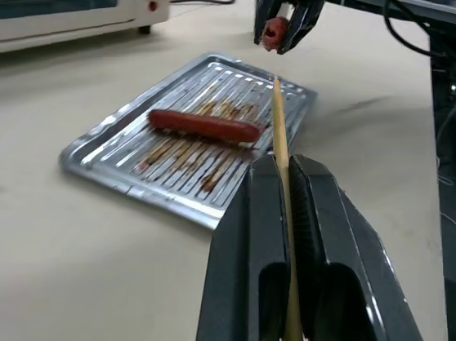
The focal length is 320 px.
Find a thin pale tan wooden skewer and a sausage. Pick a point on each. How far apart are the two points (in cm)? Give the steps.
Thin pale tan wooden skewer: pixel (280, 141), depth: about 11.0 cm
Sausage: pixel (203, 125), depth: about 26.3 cm
Difference across the image: about 5.5 cm
Depth difference = 26.3 - 11.0 = 15.3 cm
Distance = sqrt(difference across the image^2 + depth difference^2) = sqrt(5.5^2 + 15.3^2) = 16.3 cm
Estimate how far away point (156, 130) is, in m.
0.265
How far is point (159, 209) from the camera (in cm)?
19.6
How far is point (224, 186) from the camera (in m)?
0.224
